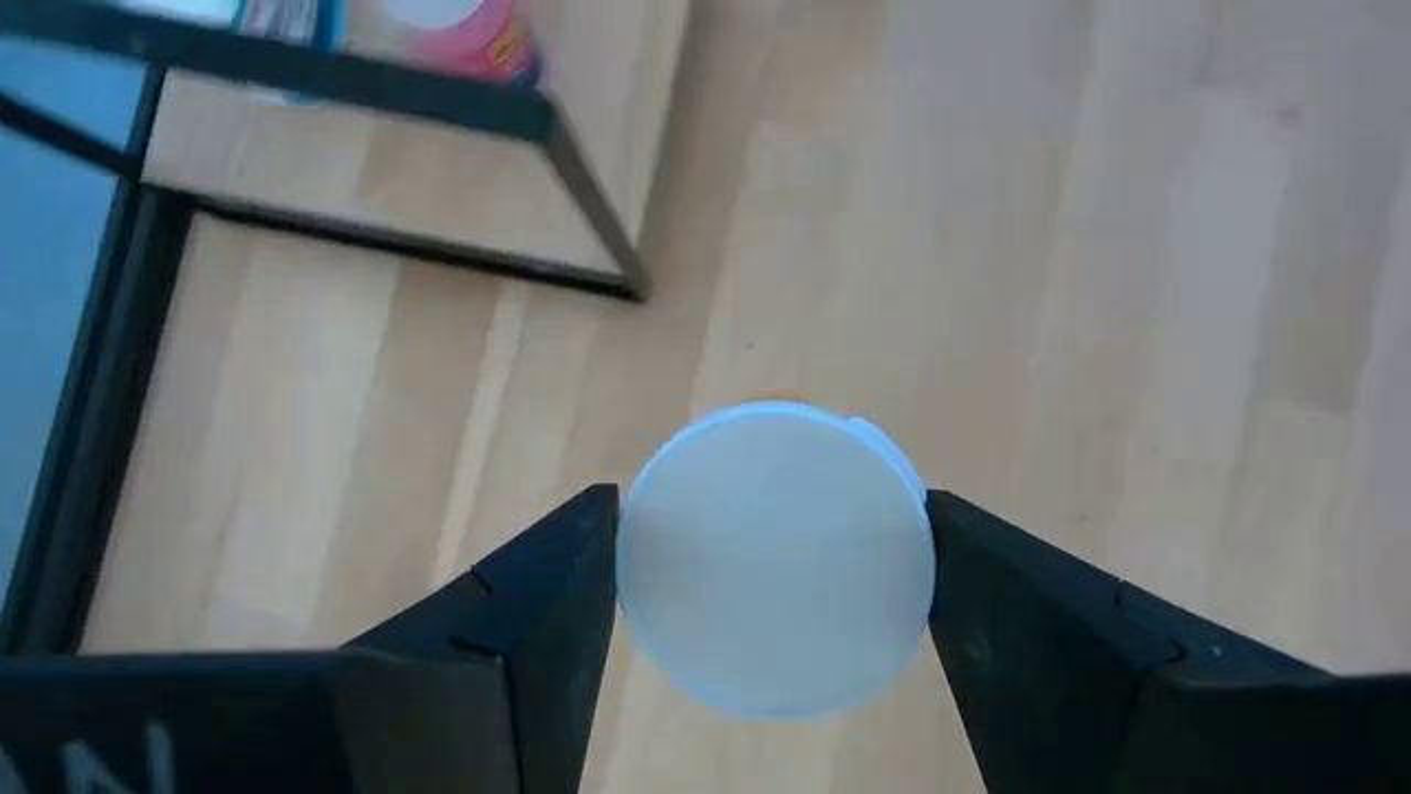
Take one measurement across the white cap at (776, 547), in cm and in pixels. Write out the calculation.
Physical size ≈ 4.3 cm
Edges: (776, 402), (776, 715)
Size in the image = 715 − 402 = 313 px
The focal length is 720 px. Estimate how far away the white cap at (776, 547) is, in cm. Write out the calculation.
Depth = focal length × physical size / size in the image = 720 × 4.3 / 313 = 9.9 cm
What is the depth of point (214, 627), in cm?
31.3
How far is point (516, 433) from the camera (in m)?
0.314
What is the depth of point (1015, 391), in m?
0.311
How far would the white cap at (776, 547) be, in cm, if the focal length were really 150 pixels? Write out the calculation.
Depth = focal length × physical size / size in the image = 150 × 4.3 / 313 = 2.1 cm
